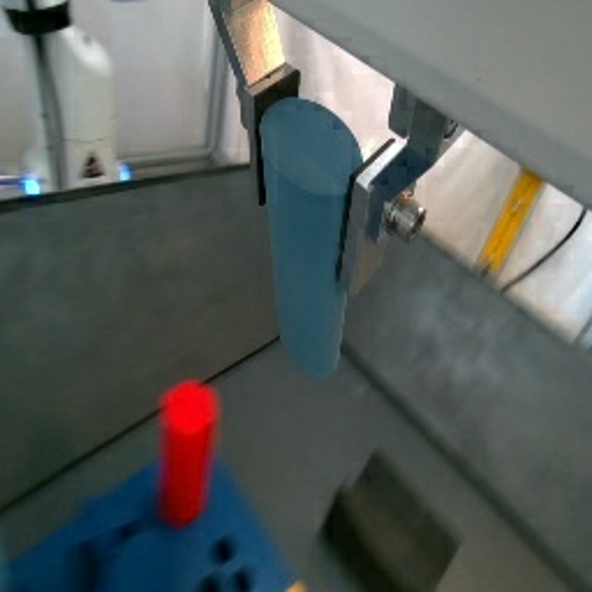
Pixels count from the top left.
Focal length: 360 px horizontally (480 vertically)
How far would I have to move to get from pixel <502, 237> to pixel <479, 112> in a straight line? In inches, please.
I'd say 24.5in.
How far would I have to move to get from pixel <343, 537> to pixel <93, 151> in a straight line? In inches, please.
I'd say 20.9in.
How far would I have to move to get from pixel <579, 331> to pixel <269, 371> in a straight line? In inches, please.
I'd say 19.6in.
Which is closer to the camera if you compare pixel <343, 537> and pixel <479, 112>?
Pretty sure it's pixel <479, 112>.
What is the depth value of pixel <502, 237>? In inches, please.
Estimated at 23.4in.
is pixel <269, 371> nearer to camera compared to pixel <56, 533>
Nope
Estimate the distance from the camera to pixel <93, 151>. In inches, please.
Somewhere near 21.5in.
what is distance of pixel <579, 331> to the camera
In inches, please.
Looks like 22.6in.
